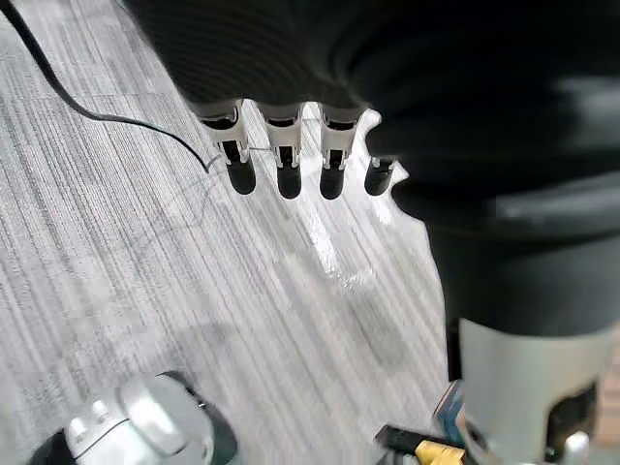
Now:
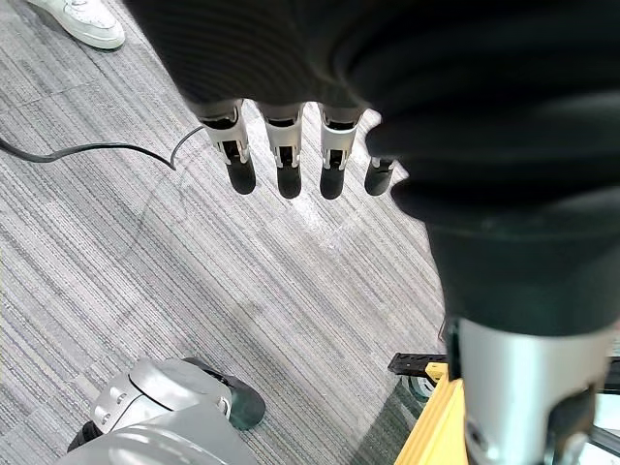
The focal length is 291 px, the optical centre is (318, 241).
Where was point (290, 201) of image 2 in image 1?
[311, 239]
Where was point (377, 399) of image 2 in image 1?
out of view
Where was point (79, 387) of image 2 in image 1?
[54, 375]
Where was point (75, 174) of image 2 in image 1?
[123, 166]
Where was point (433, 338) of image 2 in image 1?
[426, 418]
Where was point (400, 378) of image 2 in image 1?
[385, 453]
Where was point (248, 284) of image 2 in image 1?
[252, 310]
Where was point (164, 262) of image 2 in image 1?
[179, 267]
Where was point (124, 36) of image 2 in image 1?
hidden
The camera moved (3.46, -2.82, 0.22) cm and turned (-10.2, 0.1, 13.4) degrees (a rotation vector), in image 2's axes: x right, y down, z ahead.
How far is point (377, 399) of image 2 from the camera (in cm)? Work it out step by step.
Same point in image 1: out of view, so can't triangulate
Estimated depth ≈ 63.7 cm
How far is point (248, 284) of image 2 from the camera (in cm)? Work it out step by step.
Same point in image 1: (252, 310)
Lens distortion: small
With the camera's turn undone = (252, 310) rotated by (10.2, -0.1, -13.4) degrees = (265, 270)
Disparity in x = 265 - 248 = 17 px
Pixels from centre = 265 - 318 = -53 px
Depth = (focal length · move right - pixels from centre · move ahead) / disparity = (291 · 3.46 - (-53) · 0.22) / 17 = (1006.86 - (-11.66)) / 17 = 1018.52 / 17 = 59.9 cm
